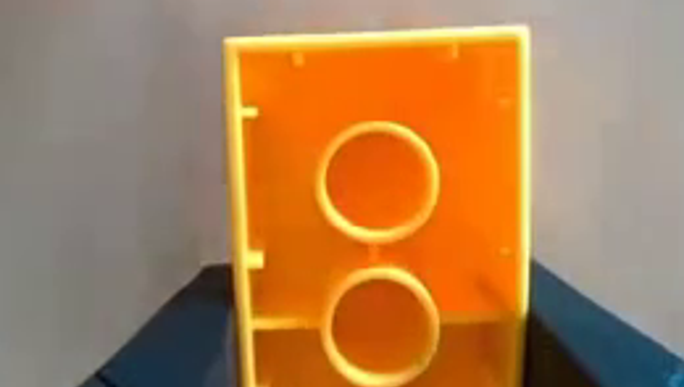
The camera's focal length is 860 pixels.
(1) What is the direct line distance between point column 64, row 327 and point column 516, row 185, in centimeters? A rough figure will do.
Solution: About 7 centimeters.
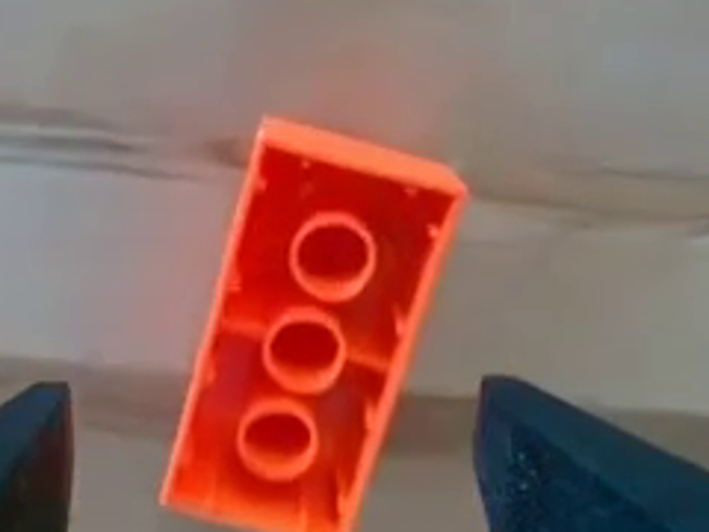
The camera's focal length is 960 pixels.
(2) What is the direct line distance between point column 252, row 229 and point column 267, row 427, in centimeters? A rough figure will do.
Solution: About 3 centimeters.
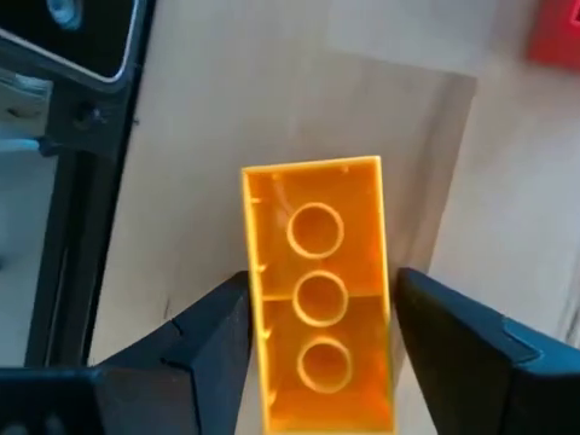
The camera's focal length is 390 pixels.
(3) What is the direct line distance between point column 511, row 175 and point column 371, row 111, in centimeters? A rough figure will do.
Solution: About 4 centimeters.
